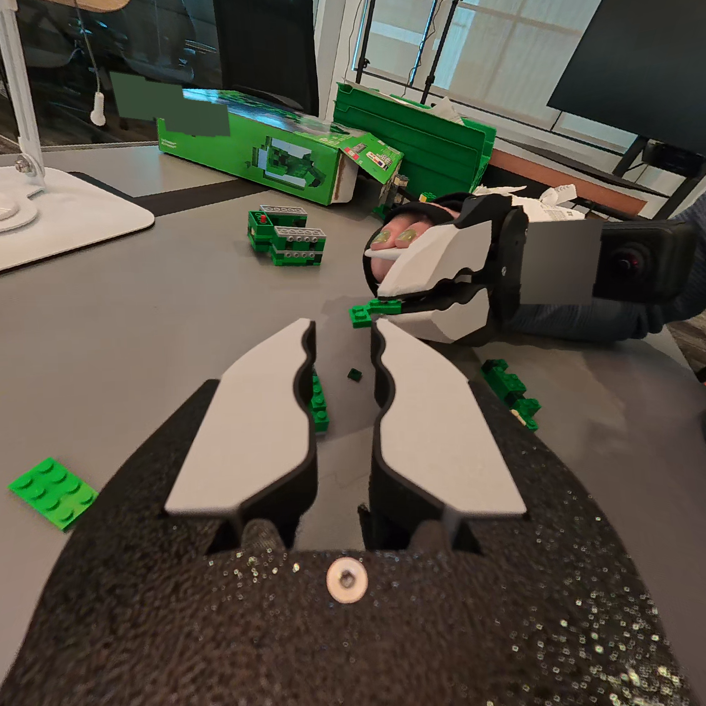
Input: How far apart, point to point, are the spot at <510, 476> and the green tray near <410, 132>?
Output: approx. 25.9 in
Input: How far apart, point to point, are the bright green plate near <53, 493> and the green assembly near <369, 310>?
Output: approx. 6.1 in
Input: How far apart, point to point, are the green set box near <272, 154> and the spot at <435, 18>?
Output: approx. 162.1 in
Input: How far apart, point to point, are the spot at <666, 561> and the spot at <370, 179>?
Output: approx. 25.4 in
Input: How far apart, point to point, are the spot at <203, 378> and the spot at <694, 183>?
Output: approx. 125.6 in
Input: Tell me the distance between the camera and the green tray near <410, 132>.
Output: approx. 22.9 in
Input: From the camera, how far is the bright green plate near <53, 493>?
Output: approx. 5.4 in
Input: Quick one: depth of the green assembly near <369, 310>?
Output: approx. 6.0 in
